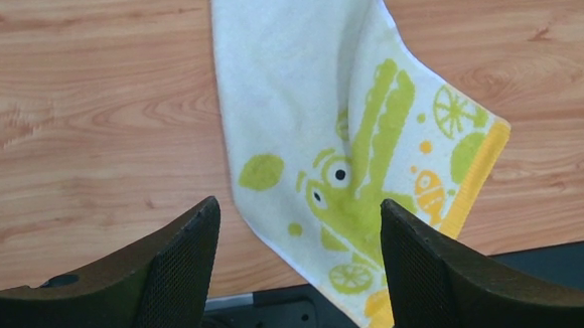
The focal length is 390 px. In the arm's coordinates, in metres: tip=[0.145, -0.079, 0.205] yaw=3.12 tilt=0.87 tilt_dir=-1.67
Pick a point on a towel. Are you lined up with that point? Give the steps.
Towel: at (339, 124)
Where the gripper would land if it went straight down: (280, 183)
Offset right in the image ≈ 0.052 m
Offset up in the image ≈ 0.052 m
Image right, in the arm's axes = (cos(yaw), sin(yaw)) = (cos(3.12), sin(3.12)) = (-1.000, 0.022)
Image up, in the arm's axes = (-sin(yaw), cos(yaw)) = (-0.022, -1.000)
Move = offset right × image right + offset up × image up = 0.052 × (-1.000, 0.022) + 0.052 × (-0.022, -1.000) = (-0.053, -0.051) m
Goal = tip + move = (0.145, -0.079) + (-0.053, -0.051) = (0.092, -0.130) m
Distance to move = √((-0.053)² + (-0.051)²) = 0.074 m
Lined up (within 0.02 m)? 0.074 ≥ 0.02, so no
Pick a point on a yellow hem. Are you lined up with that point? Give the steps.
Yellow hem: at (498, 135)
Where the gripper would land if it went straight down: (280, 183)
Offset right in the image ≈ 0.201 m
Offset up in the image ≈ 0.045 m
Image right, in the arm's axes = (cos(yaw), sin(yaw)) = (cos(3.12), sin(3.12)) = (-1.000, 0.022)
Image up, in the arm's axes = (-sin(yaw), cos(yaw)) = (-0.022, -1.000)
Move = offset right × image right + offset up × image up = 0.201 × (-1.000, 0.022) + 0.045 × (-0.022, -1.000) = (-0.202, -0.041) m
Goal = tip + move = (0.145, -0.079) + (-0.202, -0.041) = (-0.057, -0.120) m
Distance to move = √((-0.202)² + (-0.041)²) = 0.206 m
Lined up (within 0.02 m)? 0.206 ≥ 0.02, so no
